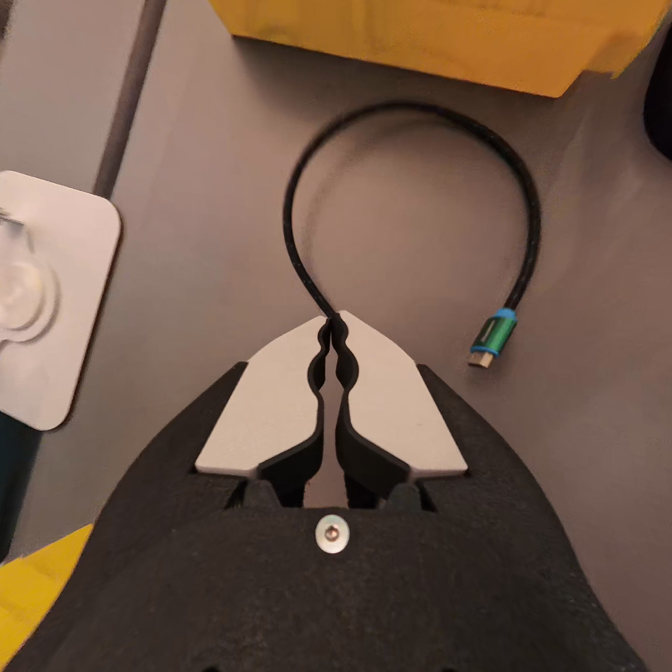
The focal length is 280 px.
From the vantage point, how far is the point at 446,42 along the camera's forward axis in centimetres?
18.0

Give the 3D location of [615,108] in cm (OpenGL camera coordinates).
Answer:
(18.6, 15.1, -18.7)

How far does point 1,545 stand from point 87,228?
0.326 metres

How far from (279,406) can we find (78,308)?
0.291m

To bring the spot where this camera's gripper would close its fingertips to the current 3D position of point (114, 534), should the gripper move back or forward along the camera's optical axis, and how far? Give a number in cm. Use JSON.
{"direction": "back", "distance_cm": 9.2}

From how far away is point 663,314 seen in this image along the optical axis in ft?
0.596

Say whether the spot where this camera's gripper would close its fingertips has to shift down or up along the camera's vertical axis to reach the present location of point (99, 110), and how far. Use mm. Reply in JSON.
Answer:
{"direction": "up", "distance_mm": 202}

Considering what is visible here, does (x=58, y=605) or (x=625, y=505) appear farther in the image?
(x=625, y=505)

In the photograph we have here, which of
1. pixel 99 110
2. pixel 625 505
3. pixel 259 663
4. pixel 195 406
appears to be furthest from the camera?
pixel 99 110

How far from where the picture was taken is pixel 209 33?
0.243m

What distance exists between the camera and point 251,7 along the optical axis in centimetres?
20.4

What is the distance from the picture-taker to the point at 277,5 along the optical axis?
0.642ft

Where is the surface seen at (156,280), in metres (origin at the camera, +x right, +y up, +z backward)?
(-0.160, 0.050, -0.251)

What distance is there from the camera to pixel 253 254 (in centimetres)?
23.5

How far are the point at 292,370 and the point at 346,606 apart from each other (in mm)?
60

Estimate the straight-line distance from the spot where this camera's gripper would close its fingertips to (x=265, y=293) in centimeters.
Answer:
10.9

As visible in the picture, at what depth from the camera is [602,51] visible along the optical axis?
153mm

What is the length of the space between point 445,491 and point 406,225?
194mm

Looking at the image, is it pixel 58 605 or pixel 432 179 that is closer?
pixel 58 605

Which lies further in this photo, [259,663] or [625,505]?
[625,505]

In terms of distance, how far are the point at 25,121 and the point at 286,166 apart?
28.1 centimetres

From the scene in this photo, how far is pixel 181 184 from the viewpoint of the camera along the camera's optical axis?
24.7 cm

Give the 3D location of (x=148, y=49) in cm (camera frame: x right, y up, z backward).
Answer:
(-16.9, 25.9, -25.4)

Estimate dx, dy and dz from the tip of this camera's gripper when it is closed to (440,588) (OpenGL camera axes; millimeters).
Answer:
(17, -47, 101)

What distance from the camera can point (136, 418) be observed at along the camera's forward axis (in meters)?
0.254

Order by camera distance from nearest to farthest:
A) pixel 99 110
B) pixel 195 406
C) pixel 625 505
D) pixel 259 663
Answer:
pixel 259 663 → pixel 195 406 → pixel 625 505 → pixel 99 110

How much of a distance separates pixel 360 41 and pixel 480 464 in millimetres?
276
